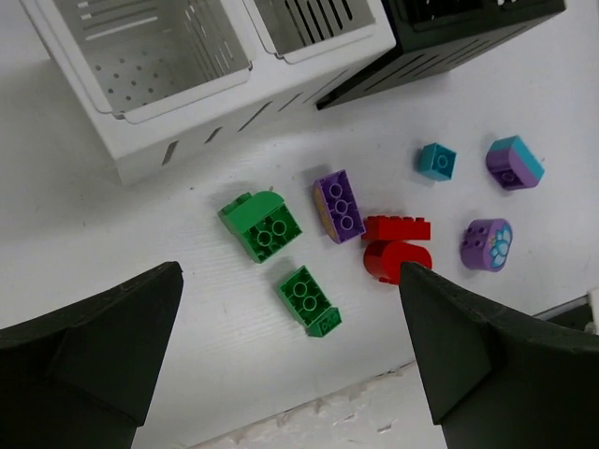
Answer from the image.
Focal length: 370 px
To move the view from the red lego near (381, 228) over to the purple-and-teal lego near (512, 164), should the frame pan left or right?
Answer:
Right
Which direction, right or left as seen in the image, should the red lego near (381, 228) be nudged to get it closer to the purple-and-teal lego near (512, 164)?
Answer:
Right
Is a leftward sweep from the image centre the one that risks meeting the black container near (442, 35)?
Answer:
No
